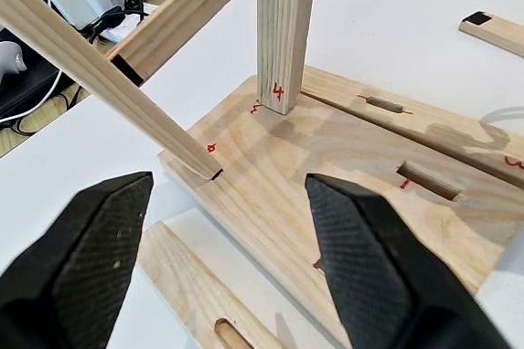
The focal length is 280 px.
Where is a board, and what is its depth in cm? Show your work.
Location: (240, 347)
Edges: (197, 340), (238, 300)
Size in pixels = √((238 - 197)² + (340 - 300)²) = 57 px
Actual size ≈ 3.5 cm
Distance from the camera = focal length × actual size / size in pixels = 280 × 3.5 / 57 = 17.2 cm
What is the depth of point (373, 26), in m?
0.317
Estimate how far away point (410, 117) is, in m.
0.212
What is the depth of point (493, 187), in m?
0.169
